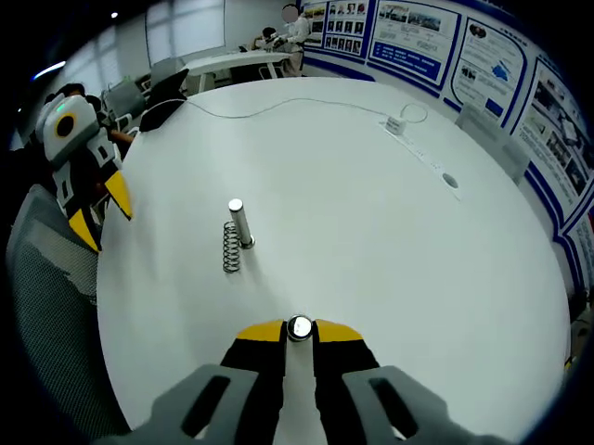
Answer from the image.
What's the depth of pixel (x=445, y=116) in this frame (centimeters)? Format: JSON

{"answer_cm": 135.6}

Range to pixel (x=339, y=65) (centimeters)? Format: JSON

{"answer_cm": 229.9}

Is pixel (x=310, y=246) set back farther from the camera than pixel (x=368, y=123)? Format: JSON

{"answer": false}

Say how far pixel (x=460, y=299) is from pixel (x=310, y=246). I need it in centimeters. Format: JSON

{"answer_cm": 19.5}

